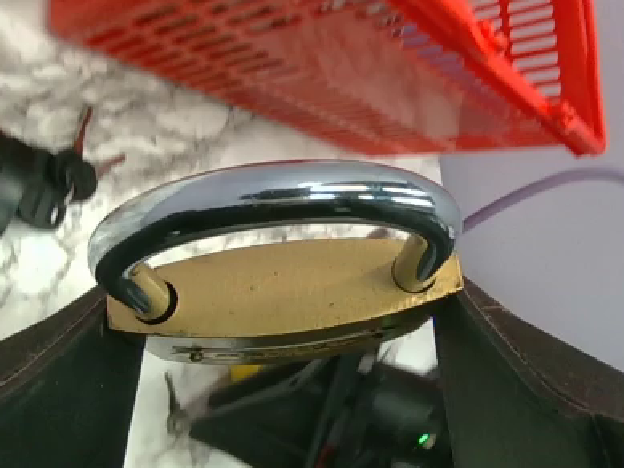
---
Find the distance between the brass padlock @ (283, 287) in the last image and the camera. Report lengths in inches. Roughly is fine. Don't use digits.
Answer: five inches
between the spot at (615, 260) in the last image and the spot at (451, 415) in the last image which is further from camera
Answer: the spot at (615, 260) in the last image
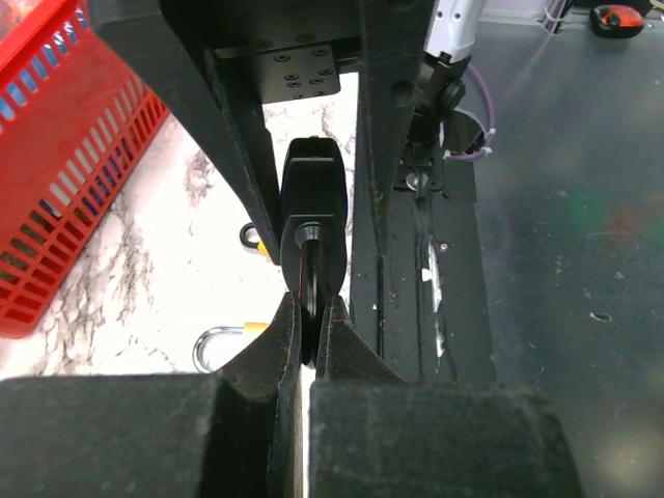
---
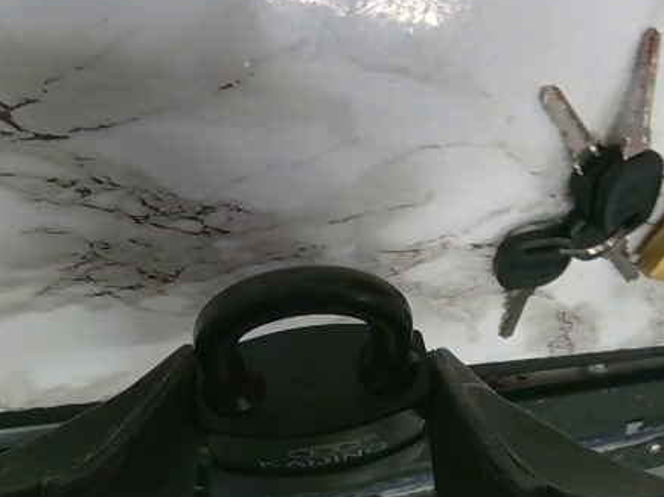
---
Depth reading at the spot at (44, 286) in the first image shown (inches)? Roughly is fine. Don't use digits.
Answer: fifteen inches
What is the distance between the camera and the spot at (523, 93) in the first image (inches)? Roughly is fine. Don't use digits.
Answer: sixteen inches
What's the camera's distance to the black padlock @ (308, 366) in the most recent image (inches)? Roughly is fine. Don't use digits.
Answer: five inches
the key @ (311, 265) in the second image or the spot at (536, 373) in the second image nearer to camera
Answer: the key @ (311, 265) in the second image
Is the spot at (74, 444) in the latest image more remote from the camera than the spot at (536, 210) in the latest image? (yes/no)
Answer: no
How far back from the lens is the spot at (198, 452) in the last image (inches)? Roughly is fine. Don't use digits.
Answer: five inches
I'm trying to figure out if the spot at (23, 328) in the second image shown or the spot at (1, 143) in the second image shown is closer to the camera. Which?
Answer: the spot at (1, 143) in the second image shown
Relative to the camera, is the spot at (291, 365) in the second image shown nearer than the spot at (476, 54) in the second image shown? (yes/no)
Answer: yes
